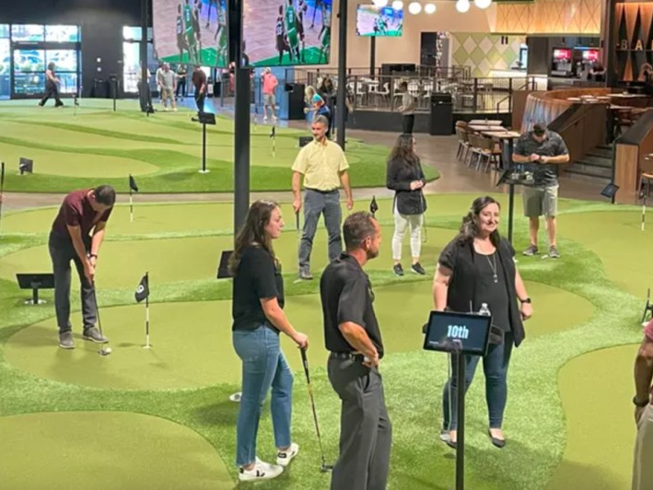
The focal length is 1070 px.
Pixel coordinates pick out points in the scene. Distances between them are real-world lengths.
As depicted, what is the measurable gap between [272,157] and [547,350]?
14487 mm

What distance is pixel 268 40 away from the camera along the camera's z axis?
329 inches

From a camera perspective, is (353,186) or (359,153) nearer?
(353,186)

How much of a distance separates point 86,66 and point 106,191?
3386 centimetres

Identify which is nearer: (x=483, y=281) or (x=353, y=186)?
(x=483, y=281)

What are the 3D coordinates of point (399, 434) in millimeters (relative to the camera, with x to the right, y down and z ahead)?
(463, 1205, 6847)

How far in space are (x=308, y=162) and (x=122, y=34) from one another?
3238 cm

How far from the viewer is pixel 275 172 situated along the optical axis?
20.0 meters

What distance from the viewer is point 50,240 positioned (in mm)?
8613

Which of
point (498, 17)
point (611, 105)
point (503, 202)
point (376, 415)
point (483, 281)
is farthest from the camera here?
point (498, 17)

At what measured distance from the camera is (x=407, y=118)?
23572mm

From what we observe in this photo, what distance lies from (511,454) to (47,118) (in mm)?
25733

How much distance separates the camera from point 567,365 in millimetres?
8430

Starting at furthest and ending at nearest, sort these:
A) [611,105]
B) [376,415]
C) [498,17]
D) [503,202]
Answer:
1. [498,17]
2. [611,105]
3. [503,202]
4. [376,415]

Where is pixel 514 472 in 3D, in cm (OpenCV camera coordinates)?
(109, 132, 627)

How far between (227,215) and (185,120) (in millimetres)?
15384

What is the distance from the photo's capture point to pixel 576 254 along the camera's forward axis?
42.2 feet

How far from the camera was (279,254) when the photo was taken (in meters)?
12.7

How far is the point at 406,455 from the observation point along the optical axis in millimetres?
6488

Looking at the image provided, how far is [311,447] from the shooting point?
6.58 m

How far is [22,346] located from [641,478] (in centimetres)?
565

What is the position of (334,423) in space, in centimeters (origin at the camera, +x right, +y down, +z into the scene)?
(5, 116, 701)
